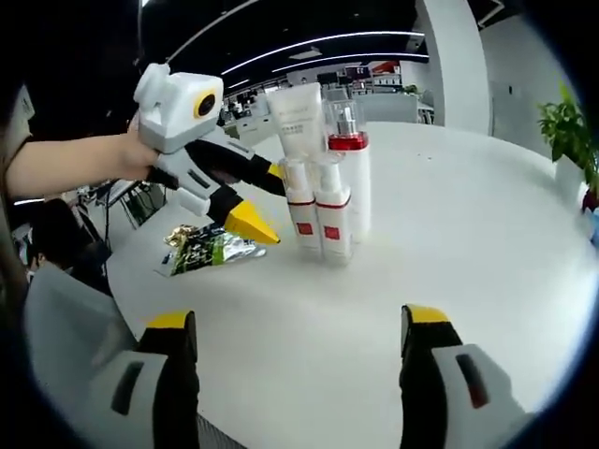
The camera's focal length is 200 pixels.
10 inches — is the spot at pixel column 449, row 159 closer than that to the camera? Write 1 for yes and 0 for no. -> 0
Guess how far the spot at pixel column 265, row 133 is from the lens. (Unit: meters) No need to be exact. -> 2.57 meters
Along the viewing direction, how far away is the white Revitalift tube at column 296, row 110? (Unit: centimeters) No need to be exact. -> 18 centimeters
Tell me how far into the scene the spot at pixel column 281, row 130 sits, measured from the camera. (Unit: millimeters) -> 197 millimeters
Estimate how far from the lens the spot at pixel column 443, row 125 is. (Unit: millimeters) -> 1717 millimeters
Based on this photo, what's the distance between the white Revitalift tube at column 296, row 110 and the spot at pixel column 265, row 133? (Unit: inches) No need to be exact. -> 106 inches
